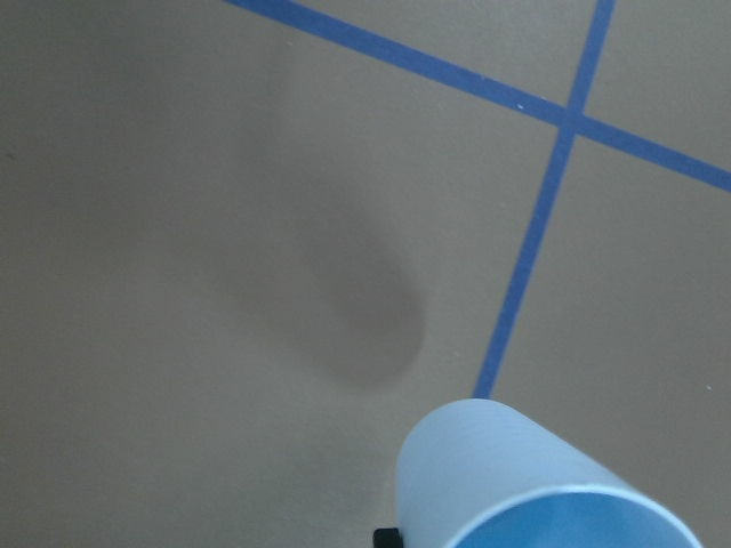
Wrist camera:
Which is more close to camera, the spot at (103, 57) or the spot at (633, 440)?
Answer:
The spot at (103, 57) is in front.
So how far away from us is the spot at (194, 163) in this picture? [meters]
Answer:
Looks like 0.236 m.
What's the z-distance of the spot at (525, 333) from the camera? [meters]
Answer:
The camera is 0.287 m from the spot at (525, 333).
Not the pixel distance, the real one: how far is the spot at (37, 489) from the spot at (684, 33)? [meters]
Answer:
Somewhere around 0.374 m.
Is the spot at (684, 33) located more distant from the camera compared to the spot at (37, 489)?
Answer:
yes
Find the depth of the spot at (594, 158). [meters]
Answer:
0.282 m from the camera.
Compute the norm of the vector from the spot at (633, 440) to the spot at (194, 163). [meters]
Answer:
Straight line: 0.269 m.
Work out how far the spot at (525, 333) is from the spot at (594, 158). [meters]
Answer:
Looks like 0.096 m.
